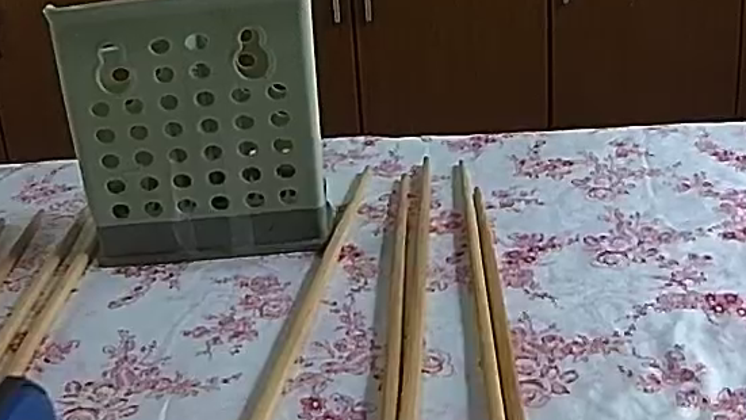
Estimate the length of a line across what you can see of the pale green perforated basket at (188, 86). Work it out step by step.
Physical span ~ 12.5 cm
Edges: (70, 123), (316, 102)
Apparent span = sqrt((316 - 70)**2 + (123 - 102)**2) = 247 px
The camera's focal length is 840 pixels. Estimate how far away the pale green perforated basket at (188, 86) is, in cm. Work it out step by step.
Distance from the camera = focal length * physical span / apparent span = 840 * 12.5 / 247 = 42.5 cm
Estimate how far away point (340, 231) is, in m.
0.438
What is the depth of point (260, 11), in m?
0.380
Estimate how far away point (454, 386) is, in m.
0.319
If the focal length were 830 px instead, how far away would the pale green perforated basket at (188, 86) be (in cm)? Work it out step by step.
Distance from the camera = focal length * physical span / apparent span = 830 * 12.5 / 247 = 42.0 cm
